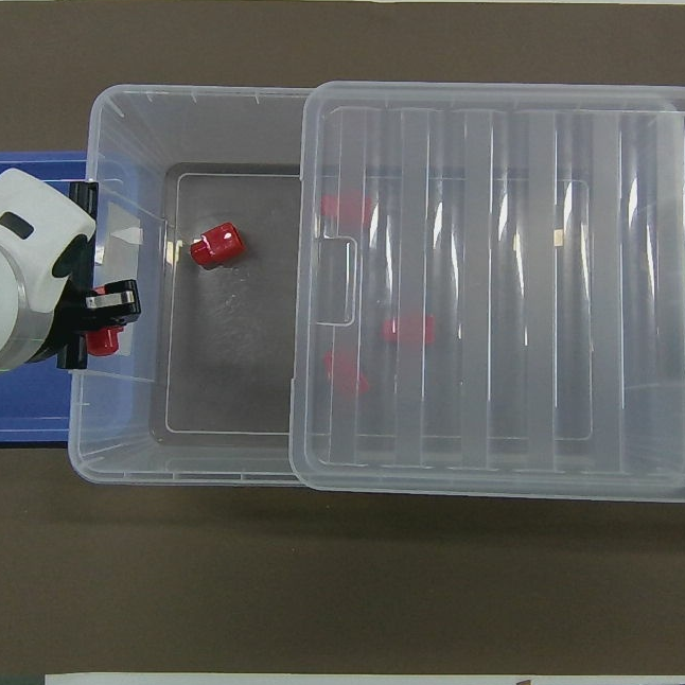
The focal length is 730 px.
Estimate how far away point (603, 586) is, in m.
0.820
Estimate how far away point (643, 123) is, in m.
0.707
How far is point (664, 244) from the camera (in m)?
0.689
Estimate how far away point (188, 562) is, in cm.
82.6
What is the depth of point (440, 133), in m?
0.706
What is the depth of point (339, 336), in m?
0.679
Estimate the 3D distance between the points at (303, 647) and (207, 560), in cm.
14.5
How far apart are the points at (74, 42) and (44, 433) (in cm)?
47.1
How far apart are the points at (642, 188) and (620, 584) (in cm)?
44.6
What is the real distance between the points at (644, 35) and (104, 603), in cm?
92.5
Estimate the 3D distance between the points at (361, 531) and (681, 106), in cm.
56.1
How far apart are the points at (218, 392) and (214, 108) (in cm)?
34.3
